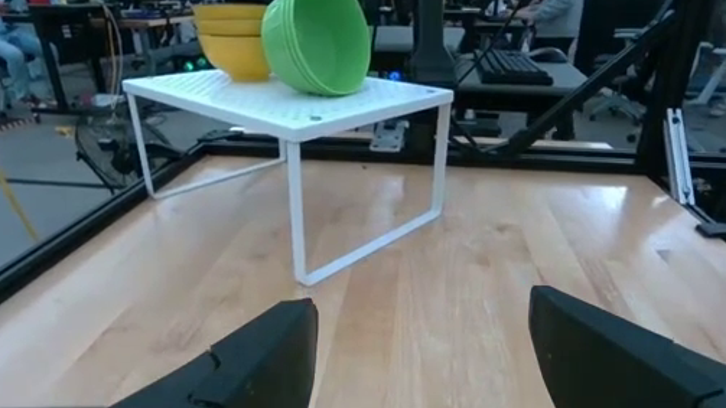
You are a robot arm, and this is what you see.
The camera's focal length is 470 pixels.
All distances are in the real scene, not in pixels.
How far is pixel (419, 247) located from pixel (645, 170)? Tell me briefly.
Around 17 inches.
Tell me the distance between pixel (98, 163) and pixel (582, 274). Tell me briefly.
Best guess: 97 inches.
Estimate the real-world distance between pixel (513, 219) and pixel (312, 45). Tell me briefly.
About 12 inches, straight-line.
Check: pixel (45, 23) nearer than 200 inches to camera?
Yes
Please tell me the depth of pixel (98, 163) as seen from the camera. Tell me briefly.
Approximately 93 inches.
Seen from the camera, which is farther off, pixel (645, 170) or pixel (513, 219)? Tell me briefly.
My answer is pixel (645, 170).
